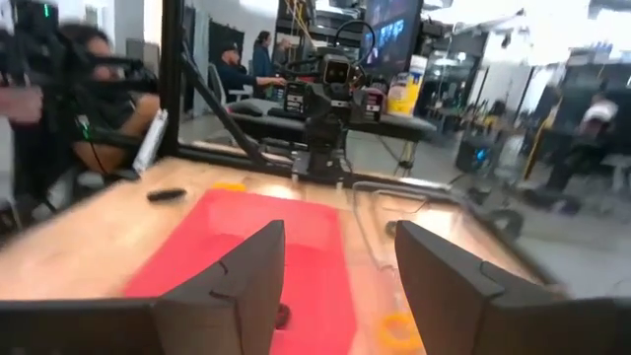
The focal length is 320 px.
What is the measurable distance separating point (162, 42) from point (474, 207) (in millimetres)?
780

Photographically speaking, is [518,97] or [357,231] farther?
[518,97]

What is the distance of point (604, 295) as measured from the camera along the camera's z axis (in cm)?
217.2

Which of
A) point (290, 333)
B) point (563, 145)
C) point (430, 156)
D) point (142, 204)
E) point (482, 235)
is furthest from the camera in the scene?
point (430, 156)

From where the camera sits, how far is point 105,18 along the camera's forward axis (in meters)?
3.724

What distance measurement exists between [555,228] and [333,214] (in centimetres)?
371.6

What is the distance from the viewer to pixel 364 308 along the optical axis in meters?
0.370

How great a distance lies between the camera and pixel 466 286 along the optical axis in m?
0.066

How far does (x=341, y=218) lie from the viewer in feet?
1.936

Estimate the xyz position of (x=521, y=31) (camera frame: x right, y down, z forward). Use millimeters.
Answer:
(2761, -1966, 4179)

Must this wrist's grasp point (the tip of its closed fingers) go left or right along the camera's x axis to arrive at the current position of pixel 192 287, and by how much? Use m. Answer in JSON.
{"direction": "left", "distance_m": 0.034}

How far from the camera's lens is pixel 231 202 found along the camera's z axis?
0.454m

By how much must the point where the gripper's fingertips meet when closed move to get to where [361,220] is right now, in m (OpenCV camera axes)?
(0.081, 0.058, 0.491)

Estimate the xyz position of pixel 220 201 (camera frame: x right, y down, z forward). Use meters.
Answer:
(-0.130, 0.031, 0.450)

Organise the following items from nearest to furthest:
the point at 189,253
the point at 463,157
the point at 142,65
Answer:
1. the point at 189,253
2. the point at 142,65
3. the point at 463,157

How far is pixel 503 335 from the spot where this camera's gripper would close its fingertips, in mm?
59

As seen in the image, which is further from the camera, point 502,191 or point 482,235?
point 502,191

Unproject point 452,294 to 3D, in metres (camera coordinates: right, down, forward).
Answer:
(0.031, 0.026, 0.071)

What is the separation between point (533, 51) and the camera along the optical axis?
409.9 centimetres

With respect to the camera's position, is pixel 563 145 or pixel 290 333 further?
pixel 563 145

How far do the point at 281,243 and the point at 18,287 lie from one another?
365mm

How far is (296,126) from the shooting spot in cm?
107.1

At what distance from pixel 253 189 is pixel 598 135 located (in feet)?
14.846

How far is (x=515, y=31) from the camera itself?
13.856 ft

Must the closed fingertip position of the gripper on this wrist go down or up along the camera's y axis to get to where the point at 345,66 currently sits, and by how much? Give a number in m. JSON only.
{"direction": "up", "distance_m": 0.223}

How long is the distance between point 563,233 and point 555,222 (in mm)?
269

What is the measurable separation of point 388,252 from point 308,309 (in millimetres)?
197
